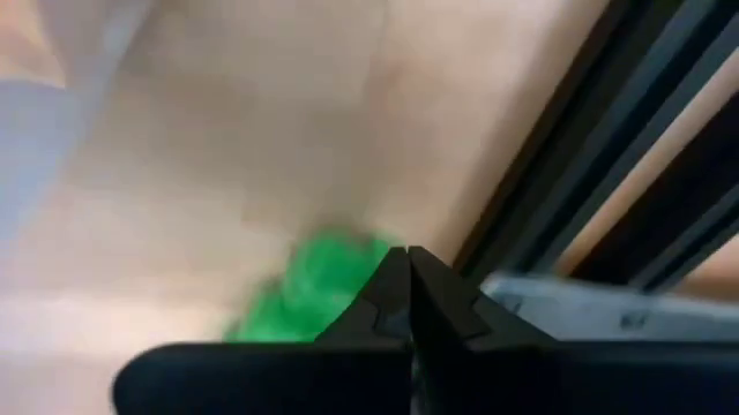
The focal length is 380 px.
Estimate the distance between the camera and the point at (36, 319). (in meters) Round it. Number only. -> 0.14
I want to know how far the point at (330, 84) is from the camera. (in meters) Round it. Number only. -> 0.10
What's the z-distance of the point at (525, 37) from the camera (meters)? Round it. Number only. -> 0.09
closest to cam between the point at (322, 58) and the point at (260, 226)? -> point at (322, 58)
Which object has the greater depth, the point at (565, 233) or the point at (278, 55)? -> point at (565, 233)
what's the real distance the point at (525, 37) to the point at (330, 84)
(in meters) Round it. Number only. -> 0.05
